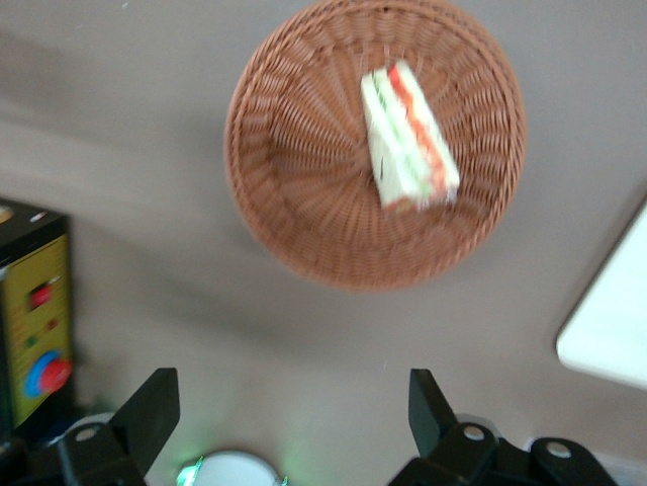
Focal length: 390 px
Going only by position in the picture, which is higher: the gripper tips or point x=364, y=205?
point x=364, y=205
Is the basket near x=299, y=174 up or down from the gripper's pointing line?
up
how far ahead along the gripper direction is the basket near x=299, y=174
11.7 inches
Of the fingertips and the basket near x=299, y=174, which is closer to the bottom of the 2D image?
the fingertips
